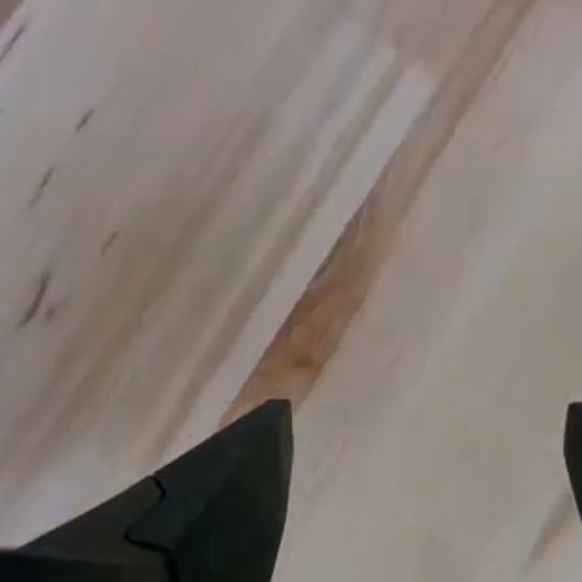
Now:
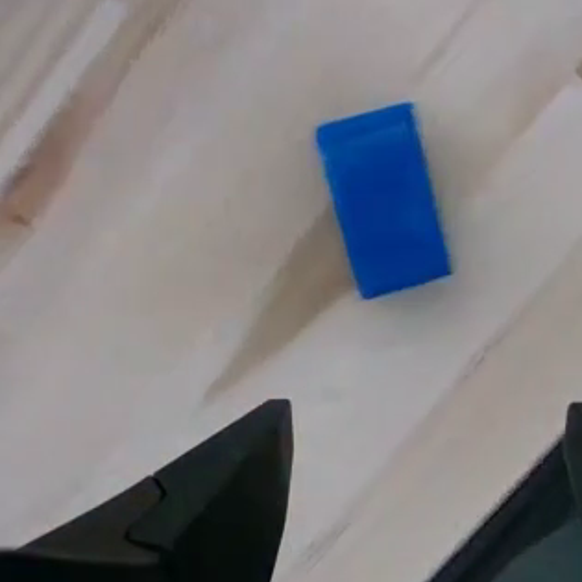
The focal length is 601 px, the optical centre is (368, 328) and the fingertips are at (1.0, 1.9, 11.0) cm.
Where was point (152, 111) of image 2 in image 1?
[464, 210]
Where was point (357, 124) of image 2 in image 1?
out of view
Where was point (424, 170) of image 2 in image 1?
out of view
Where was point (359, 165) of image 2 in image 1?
out of view
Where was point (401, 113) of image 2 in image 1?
out of view
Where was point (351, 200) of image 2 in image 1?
out of view
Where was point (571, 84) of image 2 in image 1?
out of view
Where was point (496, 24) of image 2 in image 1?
out of view
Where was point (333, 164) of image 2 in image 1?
out of view
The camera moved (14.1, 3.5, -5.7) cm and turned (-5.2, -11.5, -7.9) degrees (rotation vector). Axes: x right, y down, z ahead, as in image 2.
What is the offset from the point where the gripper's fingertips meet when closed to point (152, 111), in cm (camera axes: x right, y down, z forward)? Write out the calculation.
Match in image 1: (464, 210)
Lens distortion: small
Without the rotation = (464, 210) rotated by (5.2, 11.5, 7.9) degrees = (618, 168)
Disparity in x = 618 - 152 = 466 px
Pixels from centre = 618 - 368 = 250 px
Depth = (focal length * move right - pixels from centre * move ahead) / disparity = (601 * 14.1 - 250 * (-5.7)) / 466 = (8474.1 - (-1425)) / 466 = 9899.1 / 466 = 21.2 cm
Right of the camera = (x - centre x) * depth / focal length = (152 - 368) * 21.2 / 601 = -7.6 cm
Down from the camera = (y - centre y) * depth / focal length = (111 - 328) * 21.2 / 601 = -7.7 cm
From the fingertips = (right, down, depth) - fingertips = (-7.6, -7.7, 21.2) - (1.0, 1.9, 11.0) = (-8.6, -9.6, 10.2) cm
Between the fingers? no
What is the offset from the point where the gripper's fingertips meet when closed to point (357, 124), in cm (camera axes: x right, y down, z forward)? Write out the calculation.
Match in image 1: out of view, so can't triangulate
Depth by eye ≈ 20.4 cm
Right of the camera = (x - centre x) * depth / focal length = (357 - 368) * 20.4 / 601 = -0.4 cm
Down from the camera = (y - centre y) * depth / focal length = (124 - 328) * 20.4 / 601 = -6.9 cm
From the fingertips = (right, down, depth) - fingertips = (-0.4, -6.9, 20.4) - (1.0, 1.9, 11.0) = (-1.4, -8.8, 9.4) cm
Between the fingers? no
